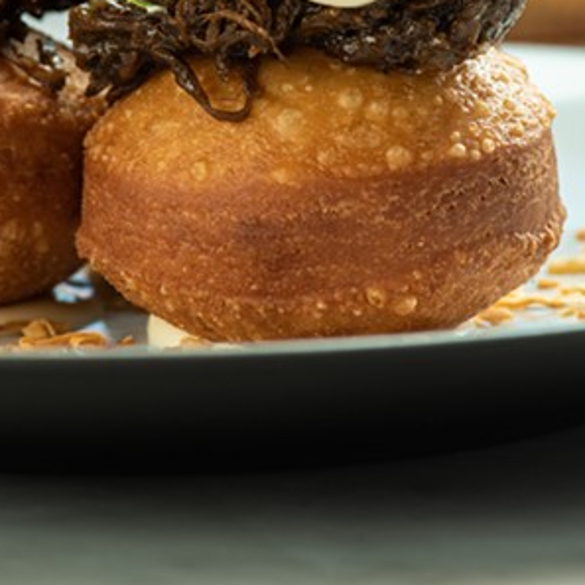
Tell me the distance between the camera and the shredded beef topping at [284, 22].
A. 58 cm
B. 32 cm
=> A
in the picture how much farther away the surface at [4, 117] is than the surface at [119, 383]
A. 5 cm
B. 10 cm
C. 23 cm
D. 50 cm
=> B
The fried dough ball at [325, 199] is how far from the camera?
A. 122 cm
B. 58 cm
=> B
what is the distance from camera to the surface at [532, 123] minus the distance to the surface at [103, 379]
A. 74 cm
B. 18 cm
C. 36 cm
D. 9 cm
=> D
